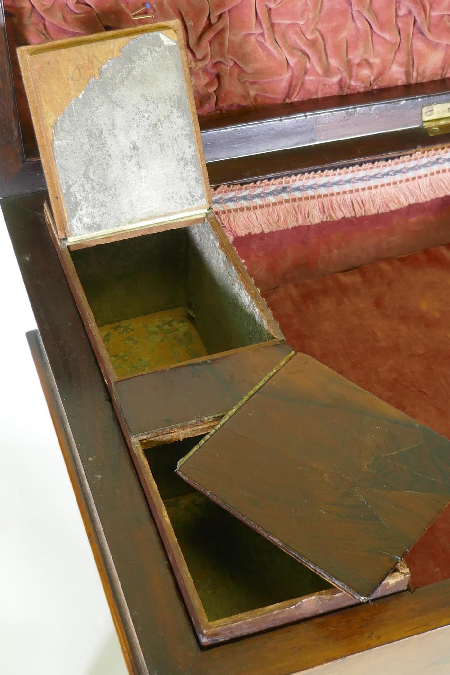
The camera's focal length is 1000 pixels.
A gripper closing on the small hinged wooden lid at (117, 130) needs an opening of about 9.2 cm.
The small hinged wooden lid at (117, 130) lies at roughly 58.2 cm from the camera.
